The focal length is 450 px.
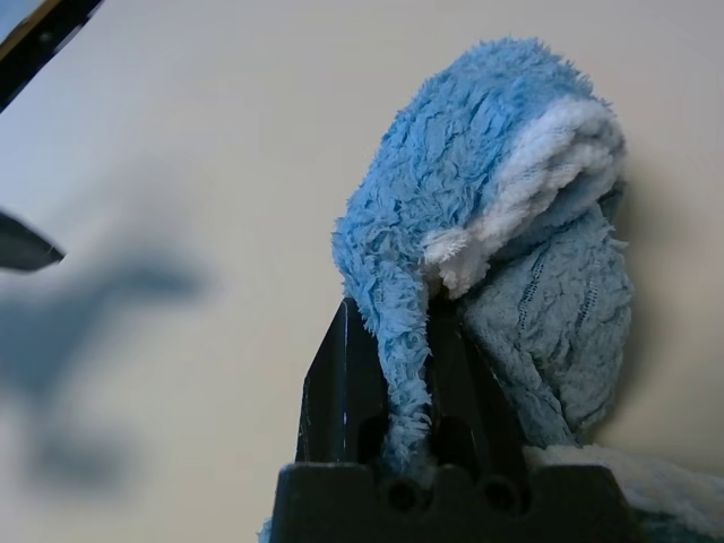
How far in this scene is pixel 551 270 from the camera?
0.349 feet

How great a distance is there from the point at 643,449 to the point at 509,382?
0.034 m

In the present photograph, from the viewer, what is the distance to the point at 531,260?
0.108 m

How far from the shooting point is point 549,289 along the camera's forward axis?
0.346 feet

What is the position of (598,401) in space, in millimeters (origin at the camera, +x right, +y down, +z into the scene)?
(57, 31, 104)

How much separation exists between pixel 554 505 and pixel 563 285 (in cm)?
5.7

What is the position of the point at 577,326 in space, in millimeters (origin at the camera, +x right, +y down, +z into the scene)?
(52, 13, 104)

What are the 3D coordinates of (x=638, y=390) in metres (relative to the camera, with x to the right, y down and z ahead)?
(0.068, 0.029, 0.106)

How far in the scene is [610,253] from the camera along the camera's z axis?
0.106m

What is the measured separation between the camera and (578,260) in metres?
0.106

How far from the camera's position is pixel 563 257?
107 millimetres

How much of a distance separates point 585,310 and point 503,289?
0.019 meters

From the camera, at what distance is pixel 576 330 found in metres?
0.104

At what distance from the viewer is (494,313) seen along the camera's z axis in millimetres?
106

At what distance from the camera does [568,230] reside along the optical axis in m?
0.108
